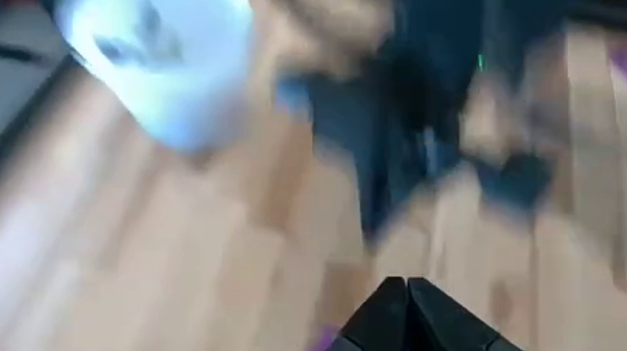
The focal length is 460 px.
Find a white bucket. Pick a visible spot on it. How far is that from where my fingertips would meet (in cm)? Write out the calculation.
Where the fingertips would meet: pixel (410, 301), depth: about 11.0 cm
White bucket: pixel (162, 49), depth: about 45.6 cm
Forward = object depth - fingertip depth = 45.6 - 11.0 = 34.6 cm
Right of the fingertips: about -21.8 cm
Down from the fingertips: about -19.2 cm
Total distance = sqrt(forward^2 + right^2 + down^2) = sqrt(34.6^2 + (-21.8)^2 + (-19.2)^2) = 45.2 cm
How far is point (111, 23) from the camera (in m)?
0.40
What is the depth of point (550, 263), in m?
0.41
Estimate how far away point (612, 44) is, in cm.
56.5
